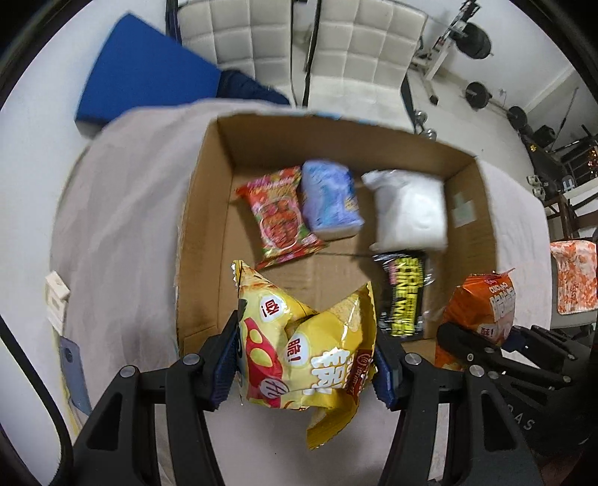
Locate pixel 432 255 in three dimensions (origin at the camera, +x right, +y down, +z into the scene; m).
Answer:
(0.190, 0.004, 0.294)

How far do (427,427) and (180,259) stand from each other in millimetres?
186

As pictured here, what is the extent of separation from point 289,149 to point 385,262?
186 mm

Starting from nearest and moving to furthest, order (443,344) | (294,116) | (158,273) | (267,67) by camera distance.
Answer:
(443,344)
(294,116)
(158,273)
(267,67)

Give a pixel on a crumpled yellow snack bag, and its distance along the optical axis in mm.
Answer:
(305, 347), 82 mm

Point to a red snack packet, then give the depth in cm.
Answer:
[280, 217], 27.2 cm

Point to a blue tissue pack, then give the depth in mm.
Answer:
(331, 199), 269 mm

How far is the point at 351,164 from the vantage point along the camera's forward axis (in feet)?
0.95

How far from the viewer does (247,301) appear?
0.326 ft

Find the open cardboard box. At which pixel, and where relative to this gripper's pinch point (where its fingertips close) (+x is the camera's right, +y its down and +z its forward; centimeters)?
(202,224), offset (-9.8, -6.3, 7.6)

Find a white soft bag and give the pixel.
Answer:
(409, 211)

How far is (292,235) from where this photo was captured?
267 mm

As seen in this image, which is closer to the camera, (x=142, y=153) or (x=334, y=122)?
(x=334, y=122)

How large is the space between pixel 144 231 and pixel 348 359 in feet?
1.01

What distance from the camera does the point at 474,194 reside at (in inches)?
8.81

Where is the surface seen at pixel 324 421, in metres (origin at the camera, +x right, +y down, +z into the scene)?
(0.011, 0.085, 0.092)

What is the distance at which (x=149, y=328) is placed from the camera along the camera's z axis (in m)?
0.24

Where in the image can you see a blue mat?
(146, 71)

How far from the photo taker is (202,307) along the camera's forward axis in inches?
8.14

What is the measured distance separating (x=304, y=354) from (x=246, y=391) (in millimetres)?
37

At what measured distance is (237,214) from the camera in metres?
0.29

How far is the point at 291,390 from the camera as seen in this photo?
0.08m

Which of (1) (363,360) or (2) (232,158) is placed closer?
(1) (363,360)
